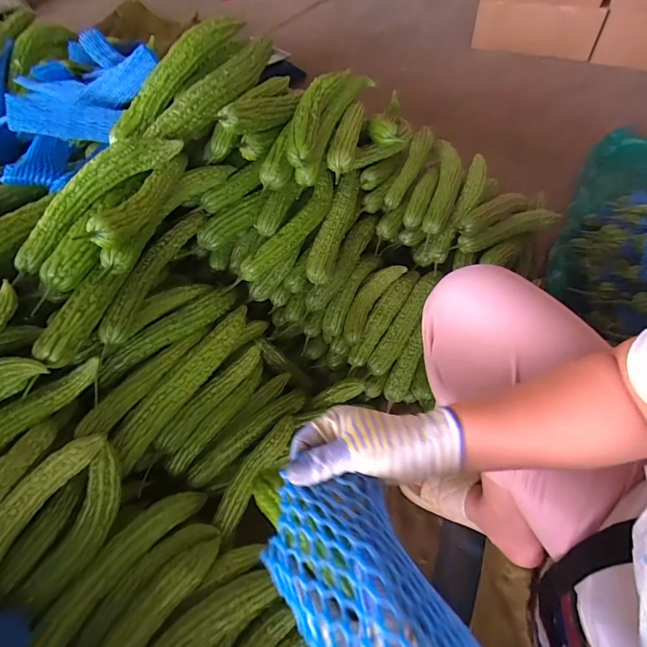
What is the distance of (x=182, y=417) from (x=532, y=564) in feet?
1.81

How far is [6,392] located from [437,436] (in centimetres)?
50.9

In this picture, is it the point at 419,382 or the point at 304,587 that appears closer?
the point at 304,587

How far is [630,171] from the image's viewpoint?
3.511ft

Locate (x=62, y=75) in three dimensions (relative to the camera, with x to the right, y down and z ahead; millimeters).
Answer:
(-489, -465, 734)

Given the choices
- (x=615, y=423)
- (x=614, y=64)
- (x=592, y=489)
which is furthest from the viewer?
(x=614, y=64)

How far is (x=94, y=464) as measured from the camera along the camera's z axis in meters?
0.51

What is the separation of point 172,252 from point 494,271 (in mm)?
492

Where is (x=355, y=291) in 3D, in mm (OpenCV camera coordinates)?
(63, -62, 766)

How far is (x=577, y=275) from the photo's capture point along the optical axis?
84.8 cm

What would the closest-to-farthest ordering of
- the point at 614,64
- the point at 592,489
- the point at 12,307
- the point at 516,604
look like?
the point at 592,489, the point at 12,307, the point at 516,604, the point at 614,64

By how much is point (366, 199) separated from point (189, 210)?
33.8 cm

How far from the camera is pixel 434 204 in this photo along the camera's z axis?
0.77m

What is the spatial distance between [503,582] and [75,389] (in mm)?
693

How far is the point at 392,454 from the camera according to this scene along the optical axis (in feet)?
1.03

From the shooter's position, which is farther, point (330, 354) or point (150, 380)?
point (330, 354)

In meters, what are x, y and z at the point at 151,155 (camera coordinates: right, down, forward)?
(-0.247, -0.242, 0.563)

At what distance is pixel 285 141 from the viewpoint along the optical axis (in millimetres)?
665

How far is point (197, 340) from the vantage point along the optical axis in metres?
0.67

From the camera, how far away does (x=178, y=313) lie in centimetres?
64.3

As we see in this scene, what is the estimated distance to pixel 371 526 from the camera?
0.928ft

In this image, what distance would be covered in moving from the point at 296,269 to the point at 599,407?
52.6 centimetres
